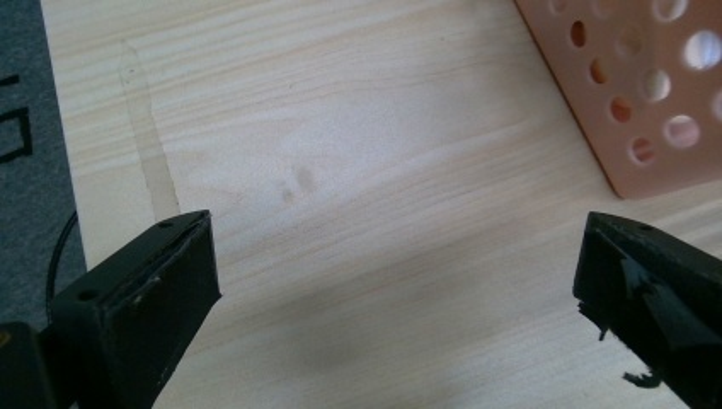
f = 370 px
The range from the camera to the surface at (210, 372) is 5 inches.
Seen from the camera, the surface at (365, 109) lies at a depth of 6 inches.
Weighing the surface at (377, 300) against the surface at (171, 38) for camera distance, the nearer is the surface at (377, 300).
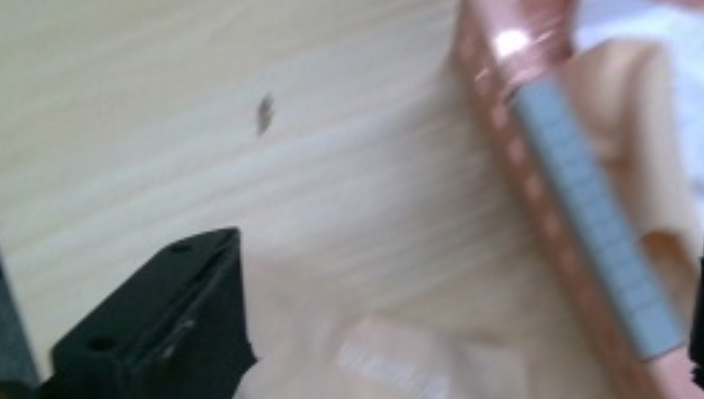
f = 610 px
The range from the camera to the surface at (400, 51) is 10 inches.
Seen from the camera, the surface at (534, 383) lies at a depth of 9 inches.
